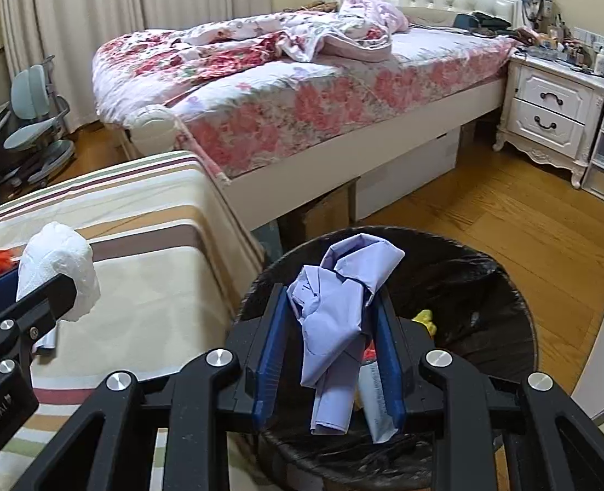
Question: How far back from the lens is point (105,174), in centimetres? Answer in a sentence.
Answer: The camera sees point (105,174) at a depth of 38.6 cm.

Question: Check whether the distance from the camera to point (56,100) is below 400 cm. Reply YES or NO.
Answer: YES.

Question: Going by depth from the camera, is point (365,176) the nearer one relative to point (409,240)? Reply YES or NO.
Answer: NO.

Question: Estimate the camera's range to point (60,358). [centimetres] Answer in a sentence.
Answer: In this image, the depth of point (60,358) is roughly 18.9 cm.

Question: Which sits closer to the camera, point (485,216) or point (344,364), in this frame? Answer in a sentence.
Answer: From the camera's viewpoint, the closer of point (485,216) and point (344,364) is point (344,364).

